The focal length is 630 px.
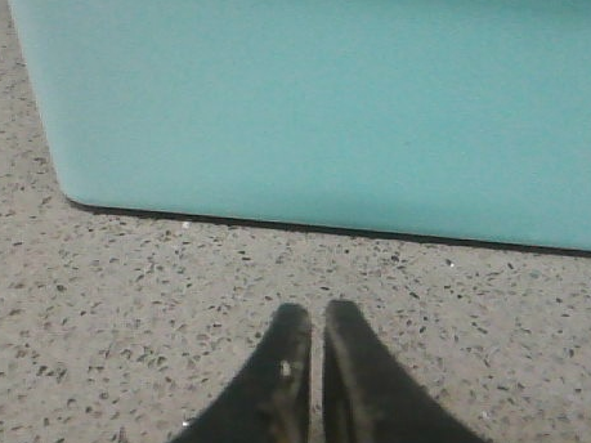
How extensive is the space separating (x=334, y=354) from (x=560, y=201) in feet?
0.432

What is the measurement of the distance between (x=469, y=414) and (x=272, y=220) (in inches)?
3.39

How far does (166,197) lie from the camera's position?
206 mm

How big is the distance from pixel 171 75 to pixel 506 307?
0.122 m

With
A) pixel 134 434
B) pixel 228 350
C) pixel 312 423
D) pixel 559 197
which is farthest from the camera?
pixel 559 197

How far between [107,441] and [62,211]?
8.9 centimetres

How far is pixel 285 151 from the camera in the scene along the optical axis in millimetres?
190

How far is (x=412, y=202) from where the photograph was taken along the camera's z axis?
0.201m

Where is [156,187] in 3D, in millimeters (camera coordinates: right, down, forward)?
(-44, -11, 203)

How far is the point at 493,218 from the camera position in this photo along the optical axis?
204 mm

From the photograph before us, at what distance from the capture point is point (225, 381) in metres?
0.168

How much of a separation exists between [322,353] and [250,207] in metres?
0.108

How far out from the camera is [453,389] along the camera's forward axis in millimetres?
171

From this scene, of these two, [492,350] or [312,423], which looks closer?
[312,423]

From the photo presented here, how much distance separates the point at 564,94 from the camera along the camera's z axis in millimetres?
171

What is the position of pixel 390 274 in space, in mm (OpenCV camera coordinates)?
(31, 17, 204)

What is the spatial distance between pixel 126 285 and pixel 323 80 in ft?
0.274

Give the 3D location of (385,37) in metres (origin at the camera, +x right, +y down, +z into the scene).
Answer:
(0.023, -0.048, 0.163)

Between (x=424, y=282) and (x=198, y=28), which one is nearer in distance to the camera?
(x=198, y=28)

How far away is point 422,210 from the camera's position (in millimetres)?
203

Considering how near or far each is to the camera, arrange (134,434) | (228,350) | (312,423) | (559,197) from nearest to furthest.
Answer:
1. (312,423)
2. (134,434)
3. (228,350)
4. (559,197)

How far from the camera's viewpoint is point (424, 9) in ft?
0.517

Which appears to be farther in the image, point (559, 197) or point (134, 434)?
point (559, 197)
